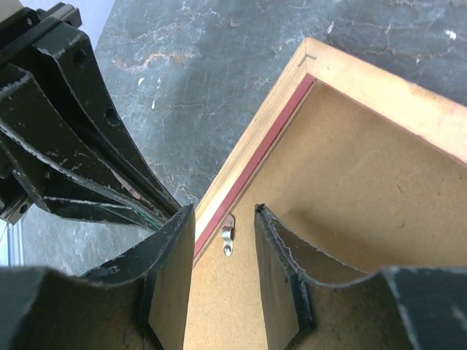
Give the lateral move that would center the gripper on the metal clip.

Right by 2 mm

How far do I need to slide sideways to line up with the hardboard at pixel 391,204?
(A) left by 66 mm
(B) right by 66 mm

(B) right by 66 mm

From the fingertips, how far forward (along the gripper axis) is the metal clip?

13 mm

